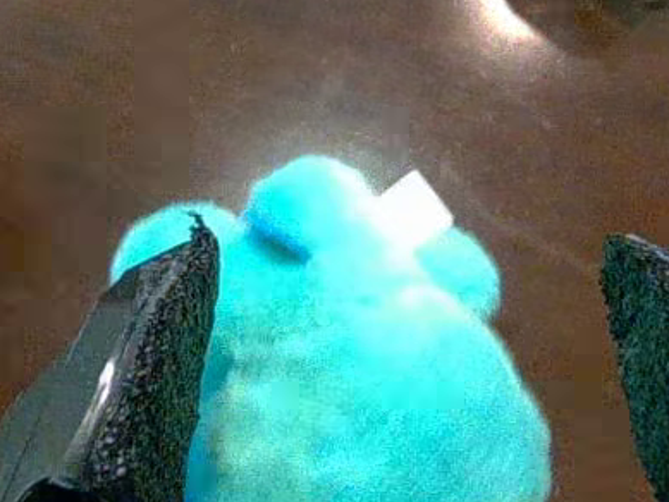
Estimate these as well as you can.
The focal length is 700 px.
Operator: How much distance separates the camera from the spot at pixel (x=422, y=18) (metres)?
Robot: 0.227 m.
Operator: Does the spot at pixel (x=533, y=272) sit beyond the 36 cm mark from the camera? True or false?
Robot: False.
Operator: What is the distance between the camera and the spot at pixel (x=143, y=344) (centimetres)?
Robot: 8.2 cm.
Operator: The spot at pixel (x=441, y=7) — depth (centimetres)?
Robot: 23.0 cm.
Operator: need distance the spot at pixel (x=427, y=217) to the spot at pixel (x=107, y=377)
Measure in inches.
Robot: 3.8 in.
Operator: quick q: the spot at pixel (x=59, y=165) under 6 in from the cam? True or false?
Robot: False.
